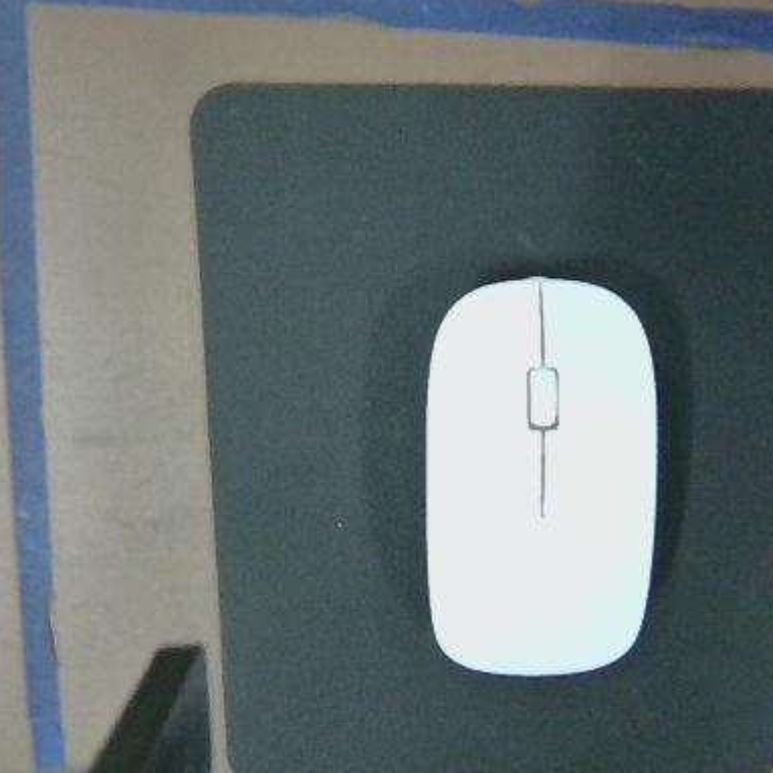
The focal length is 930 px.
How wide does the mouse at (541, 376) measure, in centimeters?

Maybe 5.7 cm.

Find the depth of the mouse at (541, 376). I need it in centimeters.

I'd say 22.7 cm.

